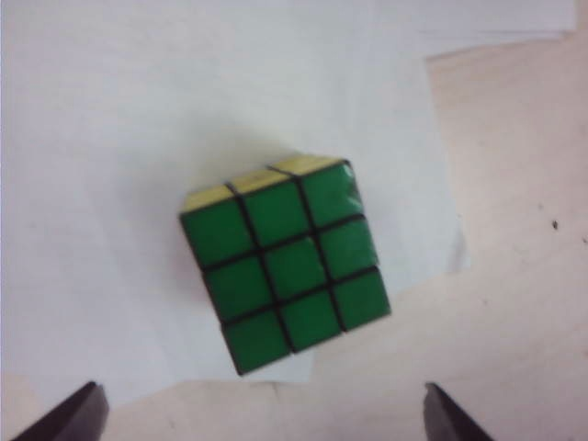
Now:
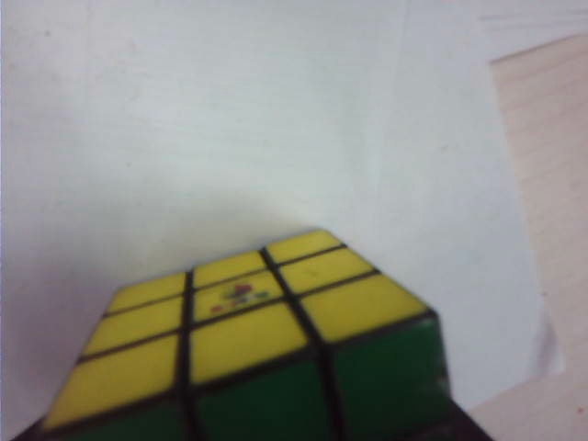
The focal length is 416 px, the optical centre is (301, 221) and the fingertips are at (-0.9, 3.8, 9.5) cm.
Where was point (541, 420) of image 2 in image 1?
[456, 305]
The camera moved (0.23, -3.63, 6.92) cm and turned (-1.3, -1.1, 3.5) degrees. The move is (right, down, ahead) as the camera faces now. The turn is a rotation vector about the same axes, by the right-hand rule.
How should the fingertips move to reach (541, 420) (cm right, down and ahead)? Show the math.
Match in image 1: (456, 305)
Lens distortion: small
Without the rotation = (456, 305) rotated by (1.3, 1.1, -3.5) degrees = (469, 286)
Disparity in y = 286 - 420 = -134 px
Pixels from centre = 286 - 221 = 65 px
Depth = (focal length * move down - pixels from centre * move ahead) / disparity = (416 * (-3.63) - 65 * 6.92) / (-134) = (-1510.08 - 449.8) / (-134) = -1959.88 / (-134) = 14.6 cm
Right of the camera = (x - centre x) * depth / focal length = (541 - 301) * 14.6 / 416 = 8.4 cm
Down from the camera = (y - centre y) * depth / focal length = (420 - 221) * 14.6 / 416 = 7.0 cm
From the fingertips = (right, down, depth) - fingertips = (8.4, 7.0, 14.6) - (-0.9, 3.8, 9.5) = (9.3, 3.2, 5.1) cm
Between the fingers? no
